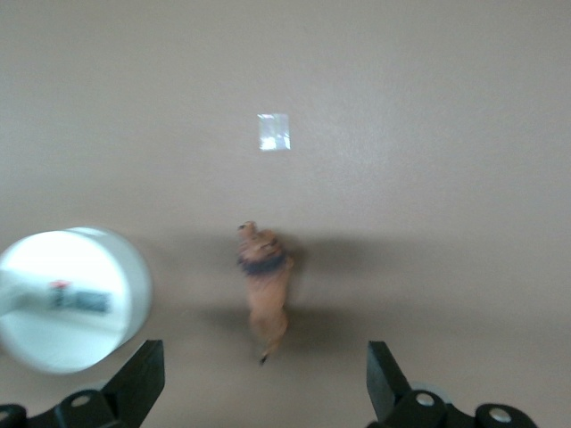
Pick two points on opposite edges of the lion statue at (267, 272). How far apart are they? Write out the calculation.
Actual span: about 9.8 cm
Edges: (259, 230), (281, 340)
Span in the image = sqrt((281 - 259)^2 + (340 - 230)^2) = 112 px
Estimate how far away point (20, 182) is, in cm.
31.2
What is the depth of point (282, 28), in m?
0.278
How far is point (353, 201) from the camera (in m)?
0.287
